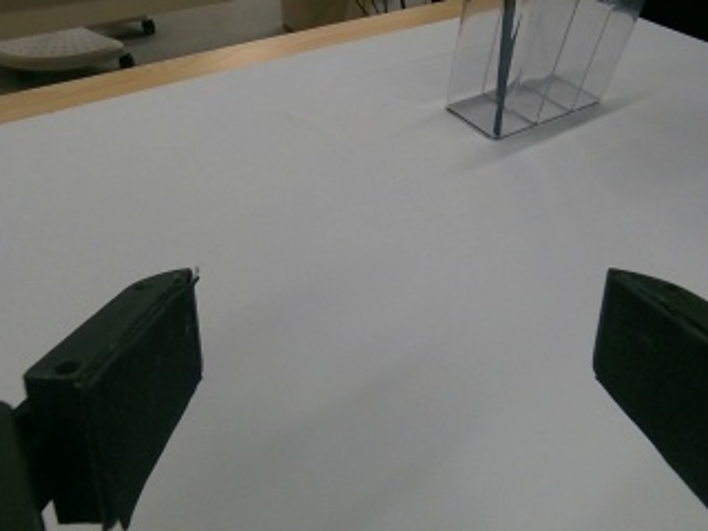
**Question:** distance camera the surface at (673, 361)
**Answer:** approx. 0.078 m

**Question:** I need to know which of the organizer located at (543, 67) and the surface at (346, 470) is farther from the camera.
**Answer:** the organizer located at (543, 67)

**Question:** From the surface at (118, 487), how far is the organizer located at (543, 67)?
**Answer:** approx. 0.348 m

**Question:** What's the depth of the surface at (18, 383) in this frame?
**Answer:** approx. 0.204 m

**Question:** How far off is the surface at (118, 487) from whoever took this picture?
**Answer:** approx. 0.066 m

